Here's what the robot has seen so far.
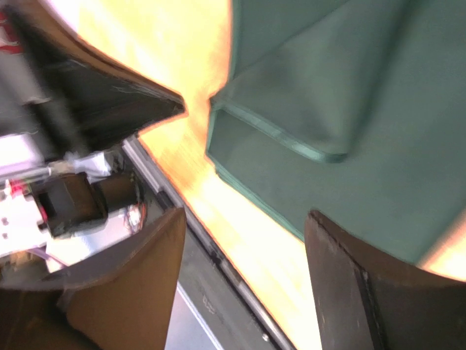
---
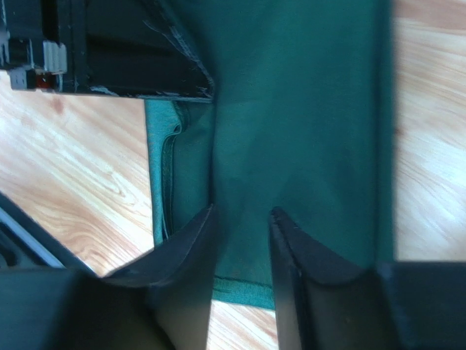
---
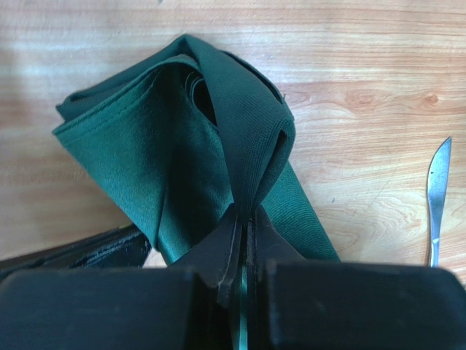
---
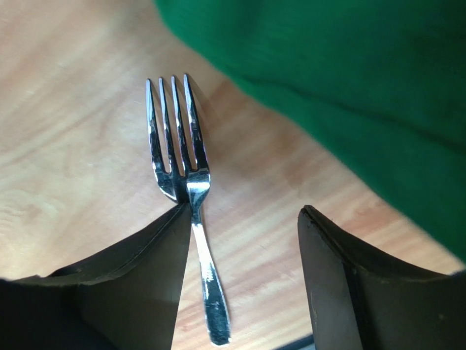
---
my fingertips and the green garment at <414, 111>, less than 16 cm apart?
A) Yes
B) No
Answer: A
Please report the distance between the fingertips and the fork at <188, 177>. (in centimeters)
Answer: 3.0 cm.
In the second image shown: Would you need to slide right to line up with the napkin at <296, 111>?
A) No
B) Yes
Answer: B
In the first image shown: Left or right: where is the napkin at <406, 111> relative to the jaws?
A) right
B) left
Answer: A
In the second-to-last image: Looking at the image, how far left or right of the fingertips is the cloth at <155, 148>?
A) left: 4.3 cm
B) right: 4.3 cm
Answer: A
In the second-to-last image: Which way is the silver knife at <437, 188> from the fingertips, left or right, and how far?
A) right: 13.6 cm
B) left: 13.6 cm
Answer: A
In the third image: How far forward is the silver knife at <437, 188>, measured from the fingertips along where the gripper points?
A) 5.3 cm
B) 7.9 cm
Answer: A
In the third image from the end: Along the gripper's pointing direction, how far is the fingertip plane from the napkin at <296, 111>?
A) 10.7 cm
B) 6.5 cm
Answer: B
